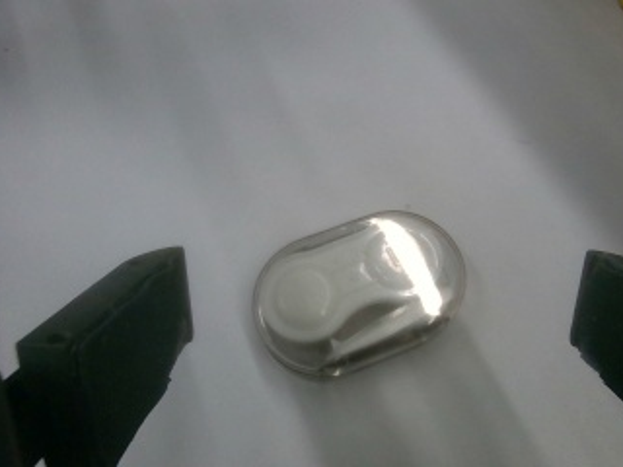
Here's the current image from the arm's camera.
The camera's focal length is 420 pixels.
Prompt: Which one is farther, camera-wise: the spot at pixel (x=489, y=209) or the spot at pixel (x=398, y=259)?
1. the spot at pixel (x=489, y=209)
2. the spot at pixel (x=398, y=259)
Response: 1.

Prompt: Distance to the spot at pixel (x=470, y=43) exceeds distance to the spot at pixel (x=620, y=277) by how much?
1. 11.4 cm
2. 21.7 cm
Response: 1.

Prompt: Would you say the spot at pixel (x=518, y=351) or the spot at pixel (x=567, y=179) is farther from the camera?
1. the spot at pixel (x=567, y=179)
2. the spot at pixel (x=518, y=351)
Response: 1.

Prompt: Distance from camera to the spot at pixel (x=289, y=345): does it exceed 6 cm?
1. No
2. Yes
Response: 2.

